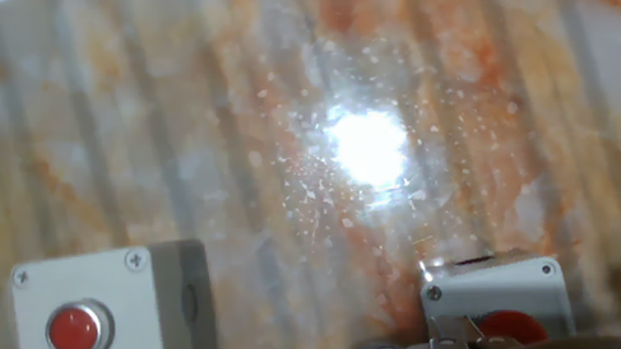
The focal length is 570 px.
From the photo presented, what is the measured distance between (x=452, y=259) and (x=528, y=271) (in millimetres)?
75

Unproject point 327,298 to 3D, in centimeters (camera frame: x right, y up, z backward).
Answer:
(1.1, -7.9, -36.5)

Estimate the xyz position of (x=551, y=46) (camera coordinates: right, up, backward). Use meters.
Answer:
(0.151, 0.081, -0.356)

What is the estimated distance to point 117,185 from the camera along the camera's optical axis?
390 mm

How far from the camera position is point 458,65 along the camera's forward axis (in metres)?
0.36

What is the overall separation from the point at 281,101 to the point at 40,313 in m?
0.18

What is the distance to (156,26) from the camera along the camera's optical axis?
393 mm

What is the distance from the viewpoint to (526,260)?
286 mm

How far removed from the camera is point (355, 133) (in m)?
0.37

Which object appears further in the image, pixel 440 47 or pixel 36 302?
pixel 440 47

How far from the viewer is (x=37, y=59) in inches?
15.87

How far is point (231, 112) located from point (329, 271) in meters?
0.12

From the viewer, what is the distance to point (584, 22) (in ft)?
1.16

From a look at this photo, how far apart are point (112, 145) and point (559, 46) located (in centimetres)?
29.4

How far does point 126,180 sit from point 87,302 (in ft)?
0.37

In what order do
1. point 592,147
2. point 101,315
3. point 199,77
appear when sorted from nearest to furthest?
1. point 101,315
2. point 592,147
3. point 199,77

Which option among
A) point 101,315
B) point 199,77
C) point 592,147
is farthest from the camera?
point 199,77

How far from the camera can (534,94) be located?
0.36m

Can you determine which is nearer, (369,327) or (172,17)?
(369,327)

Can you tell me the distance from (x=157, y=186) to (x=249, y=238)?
7.0 cm

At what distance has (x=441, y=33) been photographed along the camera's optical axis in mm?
367

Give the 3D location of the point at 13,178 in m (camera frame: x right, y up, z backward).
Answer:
(-0.196, -0.003, -0.400)
